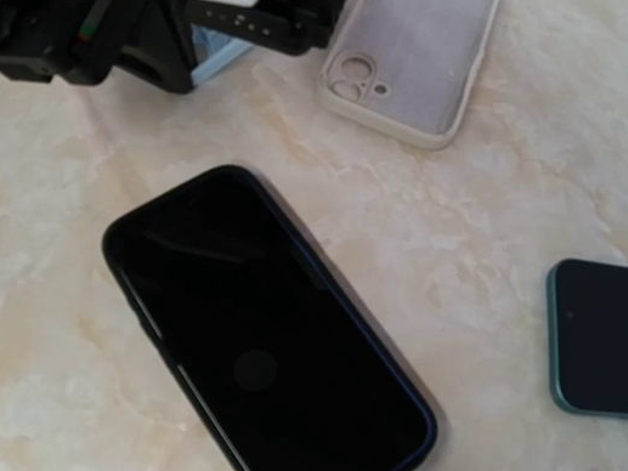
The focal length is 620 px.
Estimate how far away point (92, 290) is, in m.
0.257
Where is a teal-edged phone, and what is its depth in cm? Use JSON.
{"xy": [618, 317], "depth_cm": 25.9}
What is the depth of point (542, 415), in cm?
24.6
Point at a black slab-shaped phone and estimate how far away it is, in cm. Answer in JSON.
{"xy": [305, 402], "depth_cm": 23.2}
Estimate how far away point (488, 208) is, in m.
0.292
